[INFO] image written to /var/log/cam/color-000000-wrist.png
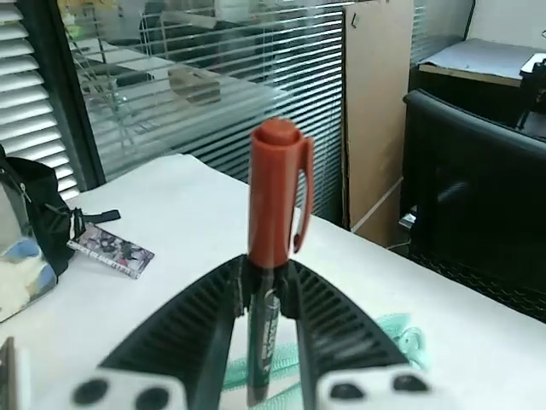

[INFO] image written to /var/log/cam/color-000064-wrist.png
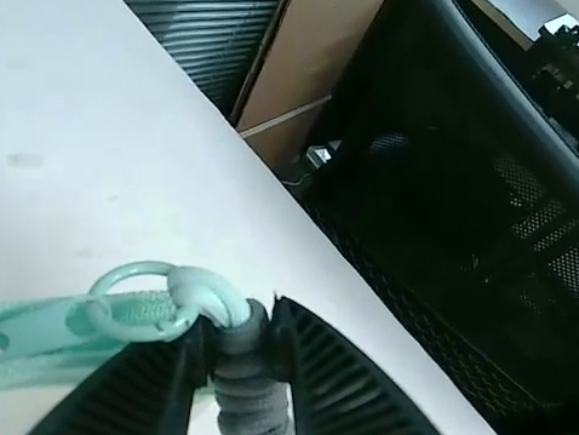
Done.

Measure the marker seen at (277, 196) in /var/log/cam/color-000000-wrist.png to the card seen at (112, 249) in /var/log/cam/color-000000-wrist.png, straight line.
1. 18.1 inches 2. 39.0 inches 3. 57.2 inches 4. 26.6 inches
1.
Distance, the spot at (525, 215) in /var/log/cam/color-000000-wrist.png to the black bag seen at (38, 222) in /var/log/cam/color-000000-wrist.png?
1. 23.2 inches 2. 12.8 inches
1.
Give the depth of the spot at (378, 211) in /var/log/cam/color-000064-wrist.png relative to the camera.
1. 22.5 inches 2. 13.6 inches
1.
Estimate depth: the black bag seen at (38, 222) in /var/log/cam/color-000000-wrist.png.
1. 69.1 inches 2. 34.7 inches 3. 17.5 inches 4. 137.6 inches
3.
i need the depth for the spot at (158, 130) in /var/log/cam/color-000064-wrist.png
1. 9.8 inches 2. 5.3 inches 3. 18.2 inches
3.
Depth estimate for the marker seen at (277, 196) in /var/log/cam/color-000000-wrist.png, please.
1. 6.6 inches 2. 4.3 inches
2.
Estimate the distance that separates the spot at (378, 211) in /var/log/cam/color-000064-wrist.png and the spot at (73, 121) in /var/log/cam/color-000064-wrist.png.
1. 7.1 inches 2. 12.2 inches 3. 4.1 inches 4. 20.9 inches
2.
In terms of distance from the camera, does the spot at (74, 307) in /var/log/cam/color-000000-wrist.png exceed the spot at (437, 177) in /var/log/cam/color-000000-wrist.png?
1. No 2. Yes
1.
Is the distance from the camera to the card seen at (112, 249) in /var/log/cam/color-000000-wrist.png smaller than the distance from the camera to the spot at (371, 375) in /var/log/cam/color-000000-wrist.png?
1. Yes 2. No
2.
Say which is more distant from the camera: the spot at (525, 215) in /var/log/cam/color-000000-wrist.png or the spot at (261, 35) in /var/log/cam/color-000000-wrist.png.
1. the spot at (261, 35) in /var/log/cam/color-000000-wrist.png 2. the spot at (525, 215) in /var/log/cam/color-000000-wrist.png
1.
